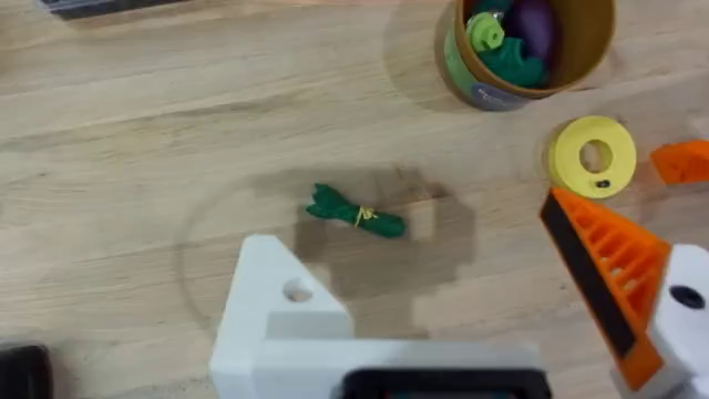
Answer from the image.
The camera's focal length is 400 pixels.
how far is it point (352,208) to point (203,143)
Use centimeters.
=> Roughly 18 cm
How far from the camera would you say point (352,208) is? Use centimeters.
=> Roughly 43 cm
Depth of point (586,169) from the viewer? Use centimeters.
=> Roughly 45 cm
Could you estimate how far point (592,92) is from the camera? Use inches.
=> Roughly 18 in
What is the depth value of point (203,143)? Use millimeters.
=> Roughly 443 mm
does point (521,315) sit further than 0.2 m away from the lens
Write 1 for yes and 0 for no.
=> 1
